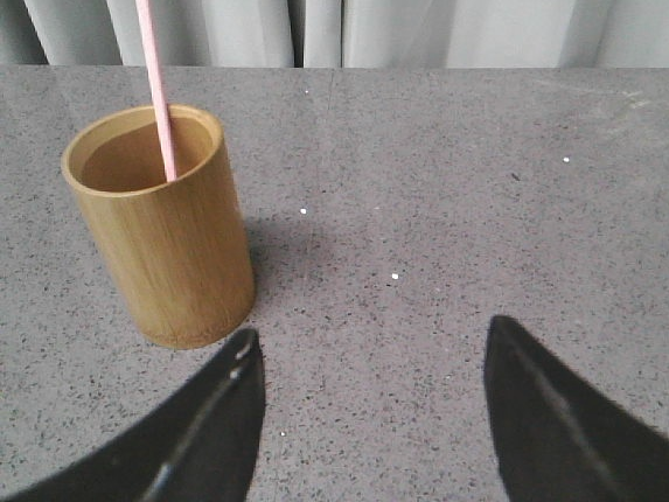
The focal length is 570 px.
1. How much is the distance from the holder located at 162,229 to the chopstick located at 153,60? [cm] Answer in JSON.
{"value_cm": 9.8}
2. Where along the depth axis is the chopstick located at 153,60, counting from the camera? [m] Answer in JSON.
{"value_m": 0.317}
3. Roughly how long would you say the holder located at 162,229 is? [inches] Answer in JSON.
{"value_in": 5.7}
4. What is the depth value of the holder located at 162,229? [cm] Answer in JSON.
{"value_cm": 28.6}
